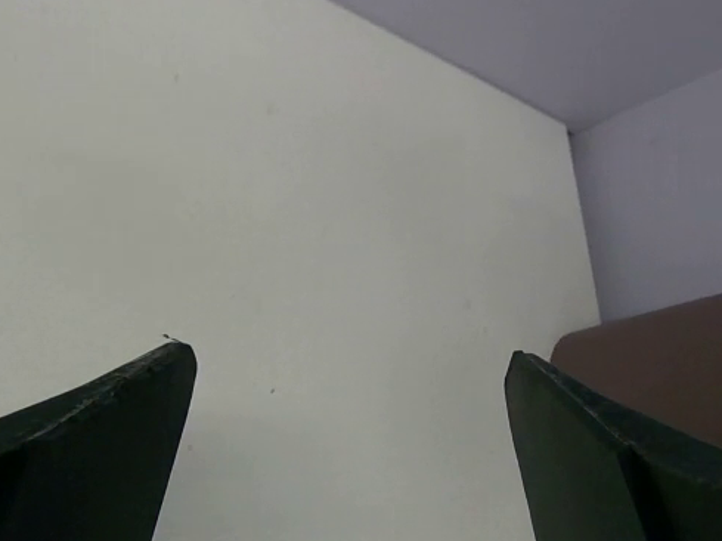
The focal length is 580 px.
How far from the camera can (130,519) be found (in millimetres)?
112

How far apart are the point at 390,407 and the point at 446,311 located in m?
0.128

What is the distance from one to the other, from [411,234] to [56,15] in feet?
1.109

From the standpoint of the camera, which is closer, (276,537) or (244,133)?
(276,537)

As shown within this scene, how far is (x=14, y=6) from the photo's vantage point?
0.377 meters

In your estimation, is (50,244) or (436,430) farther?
(436,430)

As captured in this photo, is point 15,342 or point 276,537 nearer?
point 15,342

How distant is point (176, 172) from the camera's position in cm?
42.2

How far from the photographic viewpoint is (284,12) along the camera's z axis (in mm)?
537

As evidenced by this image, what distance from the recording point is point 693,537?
2.41 inches

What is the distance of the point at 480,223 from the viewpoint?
0.659 m

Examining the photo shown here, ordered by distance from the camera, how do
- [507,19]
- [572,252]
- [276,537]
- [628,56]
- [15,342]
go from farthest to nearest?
[572,252]
[628,56]
[507,19]
[276,537]
[15,342]

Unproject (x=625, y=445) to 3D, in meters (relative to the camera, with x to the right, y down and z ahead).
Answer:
(0.039, 0.026, 0.083)

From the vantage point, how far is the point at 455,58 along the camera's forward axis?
69.6 centimetres

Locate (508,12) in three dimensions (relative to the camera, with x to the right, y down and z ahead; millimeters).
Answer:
(159, -276, 628)

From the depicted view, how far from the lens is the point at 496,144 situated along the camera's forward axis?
728mm

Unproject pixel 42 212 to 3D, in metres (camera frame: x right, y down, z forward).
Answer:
(-0.193, -0.035, 0.354)

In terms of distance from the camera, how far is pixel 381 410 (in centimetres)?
49.1

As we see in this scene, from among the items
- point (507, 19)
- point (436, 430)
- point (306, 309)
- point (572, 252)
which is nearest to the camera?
point (306, 309)

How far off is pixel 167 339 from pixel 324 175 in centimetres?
20.9

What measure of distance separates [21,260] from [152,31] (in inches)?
8.04

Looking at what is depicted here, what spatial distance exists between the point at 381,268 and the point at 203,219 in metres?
0.176

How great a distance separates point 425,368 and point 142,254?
0.276 meters
